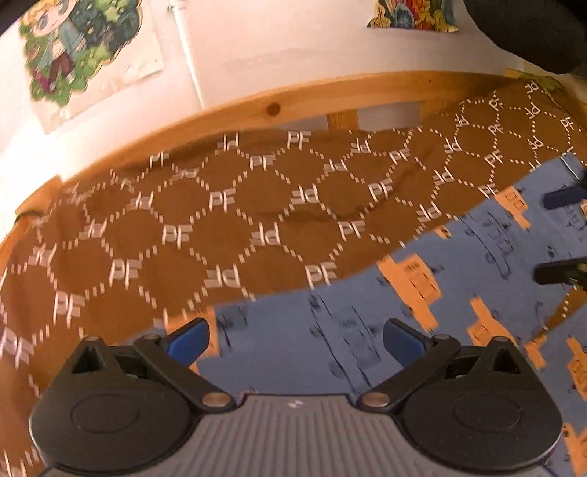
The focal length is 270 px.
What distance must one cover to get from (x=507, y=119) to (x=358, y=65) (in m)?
0.275

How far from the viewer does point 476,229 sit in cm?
25.4

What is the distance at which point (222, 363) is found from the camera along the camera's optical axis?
191 millimetres

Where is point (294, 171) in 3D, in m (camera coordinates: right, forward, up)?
(-0.003, 0.335, 0.106)

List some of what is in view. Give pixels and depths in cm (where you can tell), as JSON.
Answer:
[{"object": "wooden bed rail", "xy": [330, 99], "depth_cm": 35.7}, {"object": "dark garment", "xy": [532, 33]}]

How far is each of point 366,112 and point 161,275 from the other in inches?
14.76

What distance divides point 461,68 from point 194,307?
64.9 cm

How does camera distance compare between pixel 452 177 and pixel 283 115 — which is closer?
pixel 452 177

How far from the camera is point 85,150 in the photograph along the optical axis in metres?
0.337

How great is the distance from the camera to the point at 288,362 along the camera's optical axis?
20.7 centimetres

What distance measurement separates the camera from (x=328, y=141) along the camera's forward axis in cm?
37.1

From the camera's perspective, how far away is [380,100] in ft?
1.222

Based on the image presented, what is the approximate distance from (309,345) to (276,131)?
288 mm

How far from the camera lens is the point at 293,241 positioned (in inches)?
11.63

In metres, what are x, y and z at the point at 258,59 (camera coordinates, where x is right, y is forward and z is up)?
(-0.060, 0.345, 0.305)

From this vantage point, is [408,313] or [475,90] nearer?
[408,313]

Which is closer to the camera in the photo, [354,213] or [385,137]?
[354,213]

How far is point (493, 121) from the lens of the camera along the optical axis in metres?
0.329
